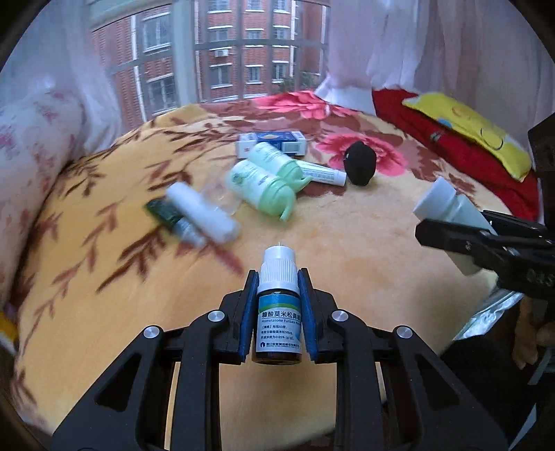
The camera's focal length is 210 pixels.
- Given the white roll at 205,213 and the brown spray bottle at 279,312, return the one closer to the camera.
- The brown spray bottle
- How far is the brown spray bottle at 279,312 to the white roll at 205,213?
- 16 centimetres
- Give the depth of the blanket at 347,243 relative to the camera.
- 21 centimetres
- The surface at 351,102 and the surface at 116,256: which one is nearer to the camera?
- The surface at 116,256
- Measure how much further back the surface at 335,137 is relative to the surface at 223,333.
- 35 centimetres
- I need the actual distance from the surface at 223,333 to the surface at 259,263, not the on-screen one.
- 12 centimetres
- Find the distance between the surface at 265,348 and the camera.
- 8 centimetres
